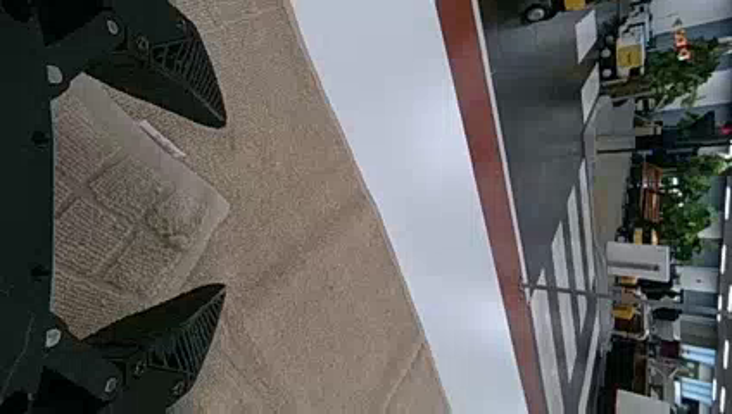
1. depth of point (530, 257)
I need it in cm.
360.5
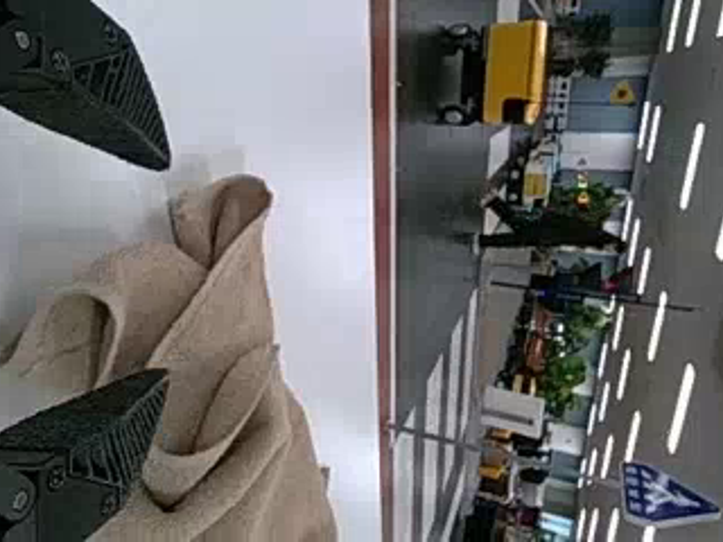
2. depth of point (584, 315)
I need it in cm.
1240.8
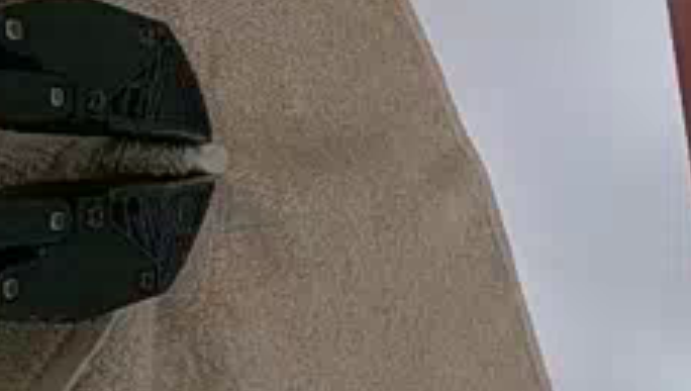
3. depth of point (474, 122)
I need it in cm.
32.5
